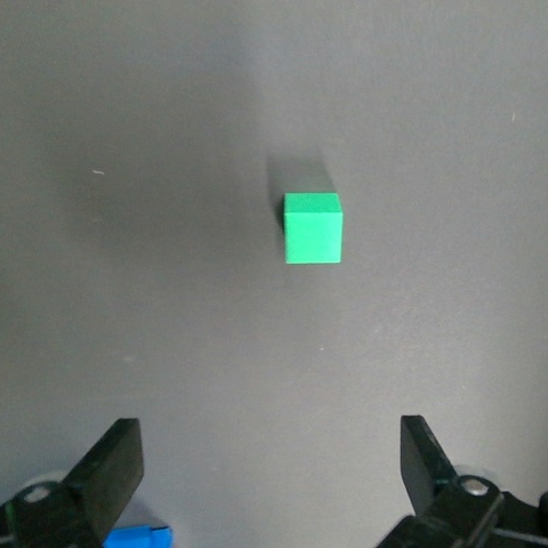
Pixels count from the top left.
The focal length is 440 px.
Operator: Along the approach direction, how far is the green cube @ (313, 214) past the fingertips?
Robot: Approx. 11.4 centimeters
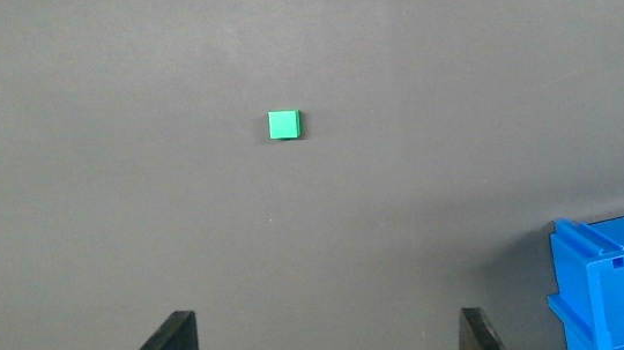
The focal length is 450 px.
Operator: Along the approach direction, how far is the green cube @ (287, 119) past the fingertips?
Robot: Approx. 43.2 centimeters
